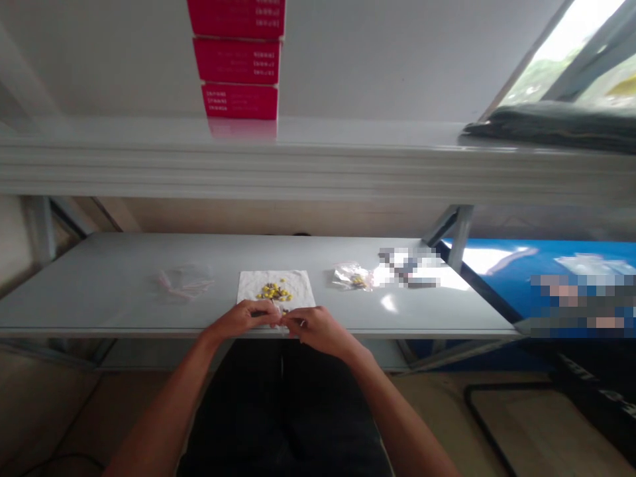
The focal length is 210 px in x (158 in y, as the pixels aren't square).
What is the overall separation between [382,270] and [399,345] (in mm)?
548

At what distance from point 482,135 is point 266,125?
0.873 feet

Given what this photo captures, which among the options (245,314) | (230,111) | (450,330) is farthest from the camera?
(450,330)

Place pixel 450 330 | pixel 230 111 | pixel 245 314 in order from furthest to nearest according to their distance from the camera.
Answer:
1. pixel 450 330
2. pixel 245 314
3. pixel 230 111

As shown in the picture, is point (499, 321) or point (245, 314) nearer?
point (245, 314)

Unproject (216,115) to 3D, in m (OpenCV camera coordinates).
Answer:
(-0.151, -0.243, 0.294)

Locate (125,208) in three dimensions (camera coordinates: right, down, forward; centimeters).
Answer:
(-74.6, -15.8, 70.5)

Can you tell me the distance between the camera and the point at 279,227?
94.8 centimetres

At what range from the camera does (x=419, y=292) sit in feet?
1.893

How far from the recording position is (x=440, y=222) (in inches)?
29.74

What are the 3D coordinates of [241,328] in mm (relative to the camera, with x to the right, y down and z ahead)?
(-135, 210, 350)

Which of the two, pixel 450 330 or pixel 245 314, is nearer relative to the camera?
pixel 245 314

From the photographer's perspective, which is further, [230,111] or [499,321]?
[499,321]

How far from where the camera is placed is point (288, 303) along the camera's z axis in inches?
18.31

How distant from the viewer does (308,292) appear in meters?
0.507

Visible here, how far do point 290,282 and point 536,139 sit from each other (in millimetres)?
475

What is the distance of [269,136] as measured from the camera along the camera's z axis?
0.321 m

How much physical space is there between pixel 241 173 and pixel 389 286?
1.764 feet

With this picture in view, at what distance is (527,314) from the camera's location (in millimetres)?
552

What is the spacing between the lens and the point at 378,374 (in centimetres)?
31.4

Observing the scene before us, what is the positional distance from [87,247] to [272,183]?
2.576ft

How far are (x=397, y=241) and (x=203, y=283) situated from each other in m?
0.607

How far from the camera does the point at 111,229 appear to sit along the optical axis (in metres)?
0.684
